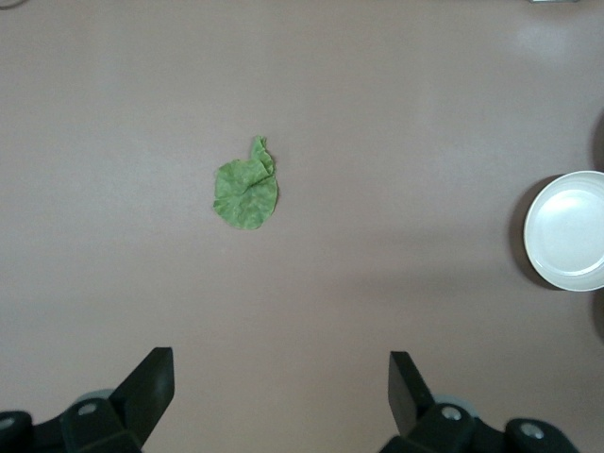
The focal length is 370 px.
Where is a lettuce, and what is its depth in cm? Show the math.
Position in the image: (246, 191)
Edges: (214, 183), (276, 183)
Size in pixels = 276 - 214 = 62 px
Real size ~ 10.1 cm
Distance = focal length * real size / size in pixels = 370 * 10.1 / 62 = 60.3 cm
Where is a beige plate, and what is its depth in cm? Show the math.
Position in the image: (567, 231)
Edges: (563, 176), (563, 289)
Size in pixels = 289 - 176 = 113 px
Real size ~ 18.6 cm
Distance = focal length * real size / size in pixels = 370 * 18.6 / 113 = 60.9 cm
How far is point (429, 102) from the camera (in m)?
0.60
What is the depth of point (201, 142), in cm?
59.3
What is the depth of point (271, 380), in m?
0.62
